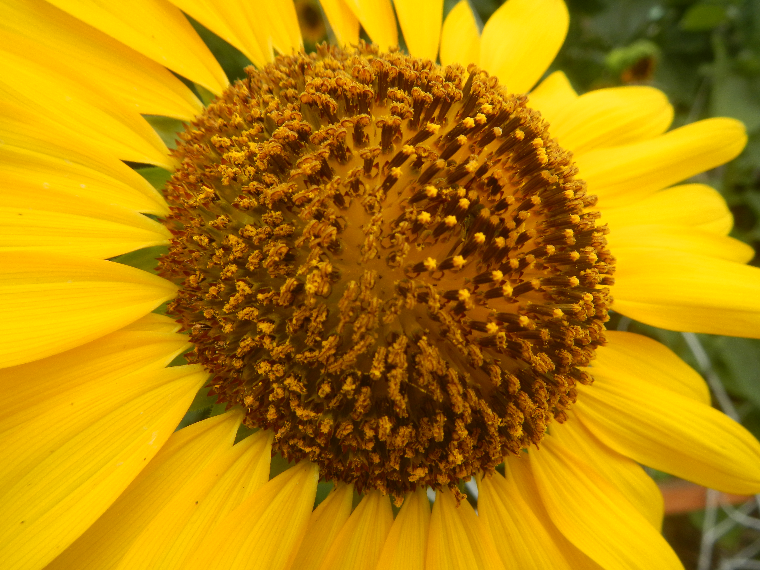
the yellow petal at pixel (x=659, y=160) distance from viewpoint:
18.2 cm
